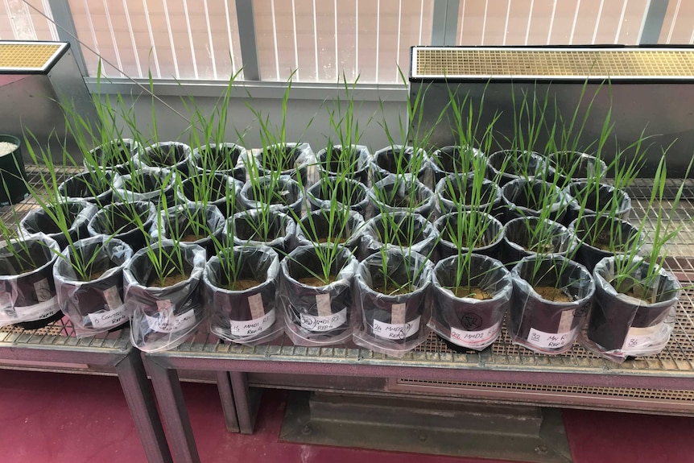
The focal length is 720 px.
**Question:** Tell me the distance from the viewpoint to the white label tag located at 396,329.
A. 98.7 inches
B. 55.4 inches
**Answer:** B

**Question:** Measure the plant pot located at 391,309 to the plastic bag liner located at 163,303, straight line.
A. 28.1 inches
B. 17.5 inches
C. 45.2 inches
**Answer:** B

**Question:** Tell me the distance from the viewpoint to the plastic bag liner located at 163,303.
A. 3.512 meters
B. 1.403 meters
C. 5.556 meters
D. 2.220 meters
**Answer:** B

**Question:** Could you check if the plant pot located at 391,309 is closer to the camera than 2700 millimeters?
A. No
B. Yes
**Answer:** B

